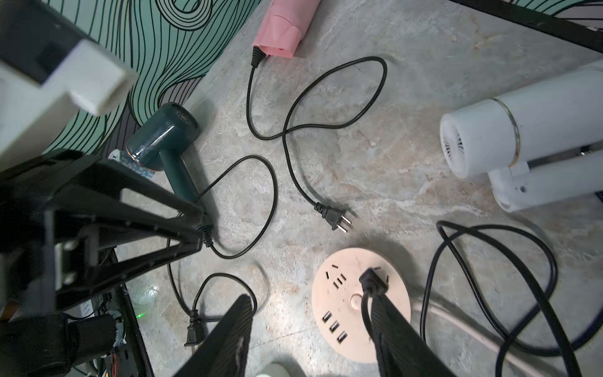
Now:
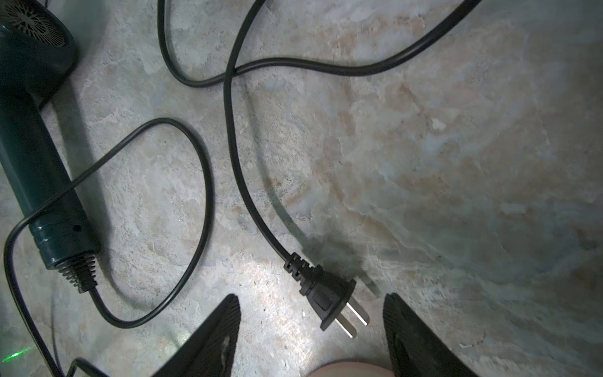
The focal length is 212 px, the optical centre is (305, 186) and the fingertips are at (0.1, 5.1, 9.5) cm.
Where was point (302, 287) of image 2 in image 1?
[322, 214]
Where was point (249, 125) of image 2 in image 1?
[293, 154]
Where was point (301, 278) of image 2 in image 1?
[321, 210]
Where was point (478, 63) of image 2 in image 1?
[385, 119]
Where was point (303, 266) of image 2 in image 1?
[322, 206]
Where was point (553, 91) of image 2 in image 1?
[411, 127]
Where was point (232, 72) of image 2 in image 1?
[285, 131]
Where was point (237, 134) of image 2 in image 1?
[288, 158]
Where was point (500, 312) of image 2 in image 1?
[404, 212]
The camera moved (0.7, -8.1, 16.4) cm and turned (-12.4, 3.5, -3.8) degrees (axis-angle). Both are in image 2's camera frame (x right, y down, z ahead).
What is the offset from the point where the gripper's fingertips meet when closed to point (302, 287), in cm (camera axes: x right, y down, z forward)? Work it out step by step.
Match in image 1: (322, 214)
Lens distortion: small
Corrected for the turn = (322, 214) rotated by (12.4, -3.5, 3.8) degrees = (309, 169)
Parallax in y = 169 − 287 = -118 px
Pixels from centre = 169 − 186 = -17 px
Depth = (focal length × move down − pixels from centre × move ahead) / parallax = (212 × (-8.1) − (-17) × 16.4) / (-118) = (-1717.2 − (-278.8)) / (-118) = -1438.4 / (-118) = 12.2 cm
Right of the camera ≈ -0.2 cm
Down from the camera ≈ 5.4 cm
From the fingertips = (right, down, depth) − fingertips = (-0.2, 5.4, 12.2) − (0.1, 5.1, 9.5) = (-0.3, 0.3, 2.7) cm
If I closed now, would that point be between the fingertips? no
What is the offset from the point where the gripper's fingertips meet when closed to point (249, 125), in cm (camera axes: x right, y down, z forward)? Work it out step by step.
Match in image 1: (293, 154)
Lens distortion: small
Corrected for the turn = (293, 154) rotated by (12.4, -3.5, 3.8) degrees = (283, 103)
Parallax in x = 283 − 249 = 34 px
Pixels from centre = 283 − 305 = -22 px
Depth = (focal length × move right − pixels from centre × move ahead) / parallax = (212 × 0.7 − (-22) × 16.4) / 34 = (148.4 − (-360.8)) / 34 = 509.2 / 34 = 15.0 cm
Right of the camera ≈ -4.0 cm
Down from the camera ≈ -4.0 cm
From the fingertips = (right, down, depth) − fingertips = (-4.0, -4.0, 15.0) − (0.1, 5.1, 9.5) = (-4.1, -9.1, 5.5) cm
If I closed now, would that point be between the fingertips? no
